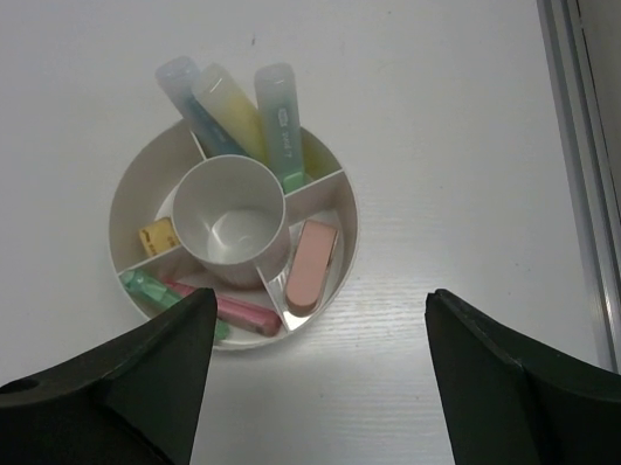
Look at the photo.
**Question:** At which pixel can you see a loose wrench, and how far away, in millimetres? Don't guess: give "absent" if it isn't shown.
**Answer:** absent

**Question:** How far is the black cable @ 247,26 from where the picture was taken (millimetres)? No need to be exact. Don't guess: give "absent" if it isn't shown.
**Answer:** absent

**Question:** How far away from the viewer does the counter @ 448,87 sit (millimetres)? No need to be exact. Don't guess: give "absent" if it isn't shown.
**Answer:** roughly 404 millimetres

